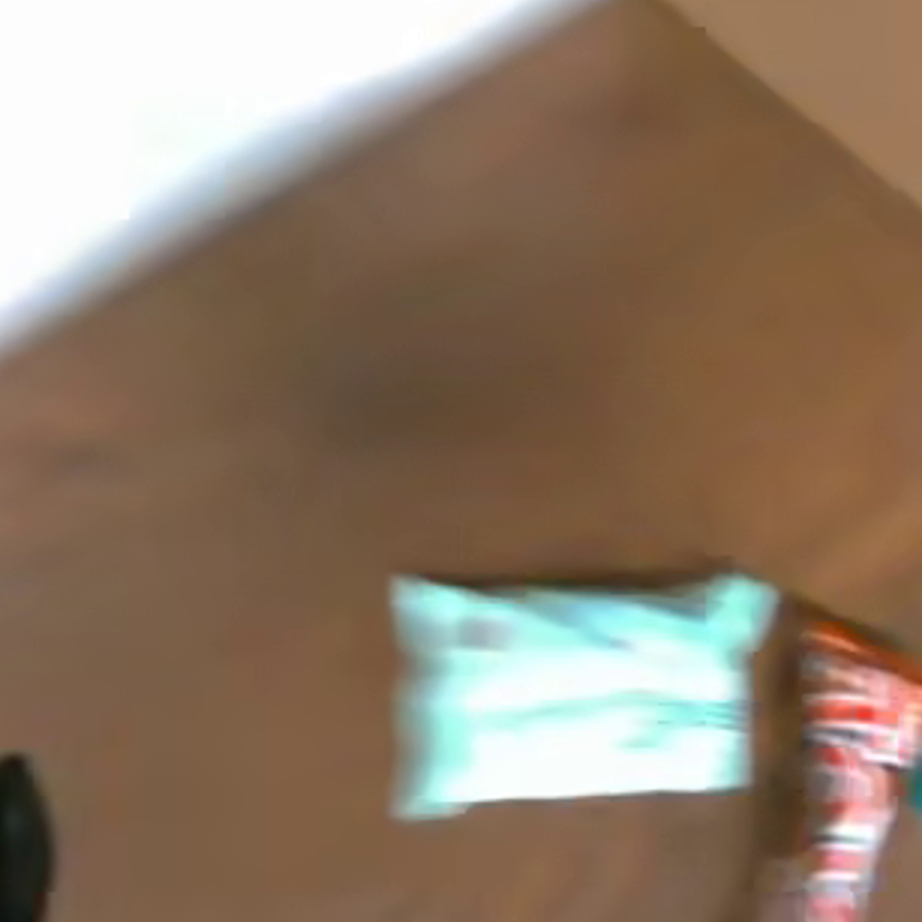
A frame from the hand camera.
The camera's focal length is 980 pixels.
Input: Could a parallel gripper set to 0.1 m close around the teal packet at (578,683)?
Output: yes
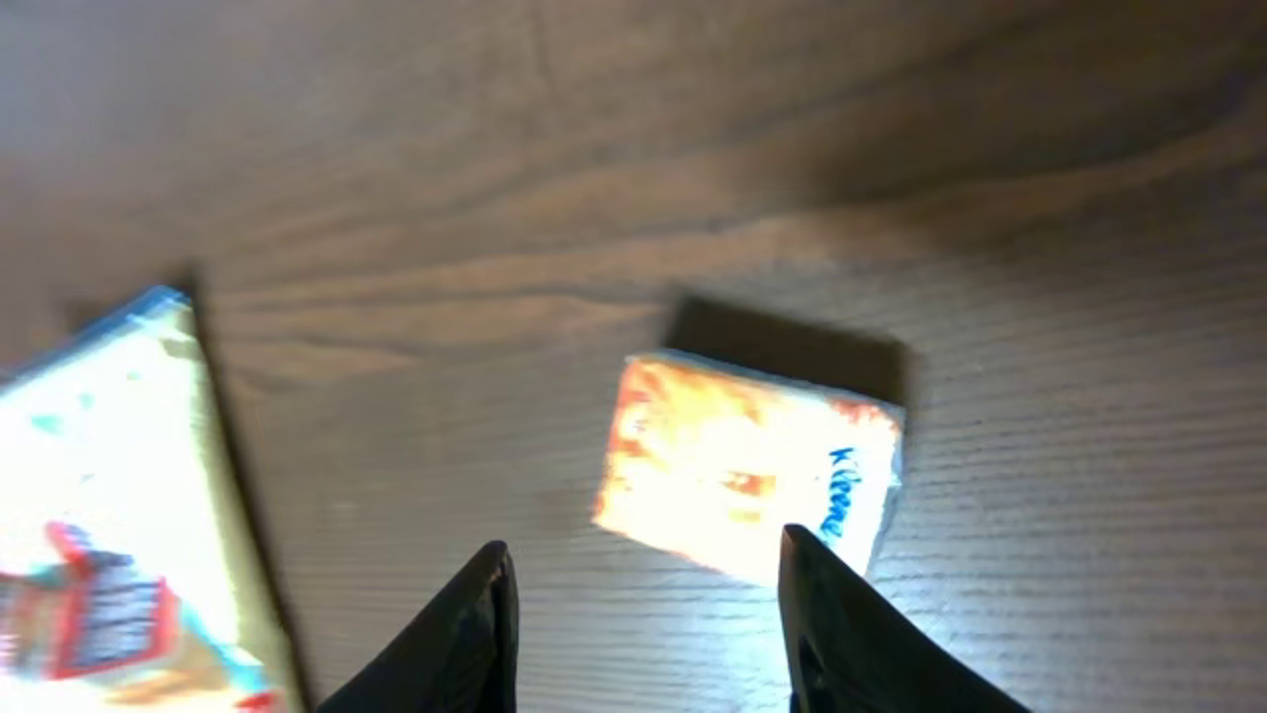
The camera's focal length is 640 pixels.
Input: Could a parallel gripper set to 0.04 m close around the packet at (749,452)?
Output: no
